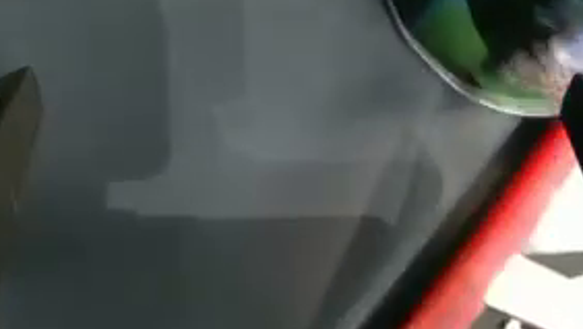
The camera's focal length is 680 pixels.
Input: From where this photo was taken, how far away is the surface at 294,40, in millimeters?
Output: Around 161 millimeters.
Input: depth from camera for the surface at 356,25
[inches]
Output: Around 6.5 inches.
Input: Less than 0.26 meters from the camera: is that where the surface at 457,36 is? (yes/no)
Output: Yes.
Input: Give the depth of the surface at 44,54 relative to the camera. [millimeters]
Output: Around 151 millimeters.
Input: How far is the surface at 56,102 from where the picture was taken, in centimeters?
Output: Around 14.9 centimeters.
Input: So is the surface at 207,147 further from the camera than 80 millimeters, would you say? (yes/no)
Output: Yes.
